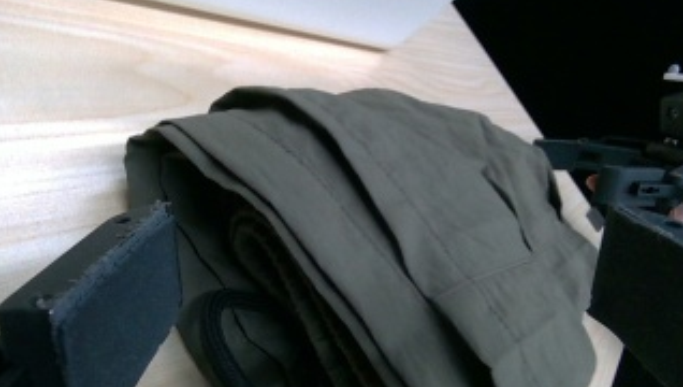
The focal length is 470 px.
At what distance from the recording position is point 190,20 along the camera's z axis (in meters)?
0.222

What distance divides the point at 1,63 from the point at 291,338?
12.7cm

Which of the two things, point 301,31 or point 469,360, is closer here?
point 469,360

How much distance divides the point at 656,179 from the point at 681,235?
0.885 feet

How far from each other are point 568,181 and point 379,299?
450 mm

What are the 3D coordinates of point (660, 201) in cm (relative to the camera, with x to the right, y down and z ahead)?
(21.5, 0.5, 30.9)

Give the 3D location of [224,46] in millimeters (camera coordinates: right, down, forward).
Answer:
(-58, -73, 230)

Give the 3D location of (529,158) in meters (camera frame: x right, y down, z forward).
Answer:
(0.116, -0.022, 0.286)

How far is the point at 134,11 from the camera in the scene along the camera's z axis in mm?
200

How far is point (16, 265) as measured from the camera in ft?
0.399

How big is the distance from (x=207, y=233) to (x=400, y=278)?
63 millimetres

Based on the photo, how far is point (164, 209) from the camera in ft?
0.281

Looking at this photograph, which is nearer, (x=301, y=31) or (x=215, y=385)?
(x=215, y=385)

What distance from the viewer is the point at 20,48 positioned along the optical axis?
0.155 meters

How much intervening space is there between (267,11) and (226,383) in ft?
0.607

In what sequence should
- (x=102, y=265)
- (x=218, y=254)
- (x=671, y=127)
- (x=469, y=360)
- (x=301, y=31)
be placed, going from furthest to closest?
(x=671, y=127), (x=301, y=31), (x=218, y=254), (x=469, y=360), (x=102, y=265)

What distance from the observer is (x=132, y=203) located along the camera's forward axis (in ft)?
0.451

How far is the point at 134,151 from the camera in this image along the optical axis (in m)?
0.135

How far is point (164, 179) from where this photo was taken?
0.463 feet

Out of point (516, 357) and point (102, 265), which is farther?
point (516, 357)

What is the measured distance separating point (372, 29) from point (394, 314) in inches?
9.20

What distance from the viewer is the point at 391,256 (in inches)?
4.99

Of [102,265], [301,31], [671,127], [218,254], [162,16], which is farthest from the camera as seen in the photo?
[671,127]
